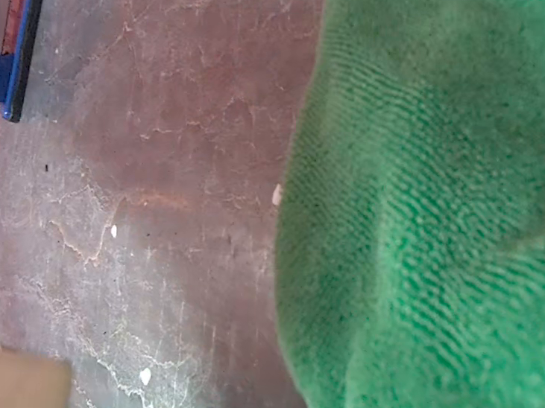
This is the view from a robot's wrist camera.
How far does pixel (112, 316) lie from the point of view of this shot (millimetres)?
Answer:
around 286 mm
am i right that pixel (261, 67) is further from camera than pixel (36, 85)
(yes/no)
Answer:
no
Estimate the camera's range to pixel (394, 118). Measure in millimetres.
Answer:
around 108 mm
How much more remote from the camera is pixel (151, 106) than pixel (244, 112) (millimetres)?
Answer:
around 72 mm
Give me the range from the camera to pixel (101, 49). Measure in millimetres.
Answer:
around 342 mm
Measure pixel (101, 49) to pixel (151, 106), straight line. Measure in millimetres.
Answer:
around 91 mm
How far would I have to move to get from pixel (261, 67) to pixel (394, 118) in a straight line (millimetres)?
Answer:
around 97 mm
